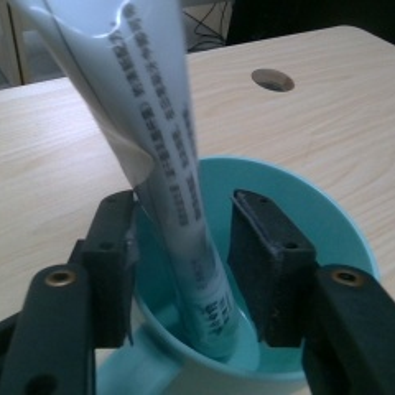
quick q: the spot at pixel (389,191) farther from cam than the spot at pixel (368,109)?
A: No B: Yes
A
quick q: the spot at pixel (293,256) farther from cam than the spot at pixel (23,188)?
A: Yes B: No
B
quick q: the spot at pixel (311,99) farther from cam than the spot at pixel (232,185)?
A: Yes B: No
A
What's the as-the-crow-flies distance from the spot at pixel (293,256) to the spot at pixel (389,191)?
A: 0.704 m B: 0.178 m C: 0.445 m D: 0.281 m
D
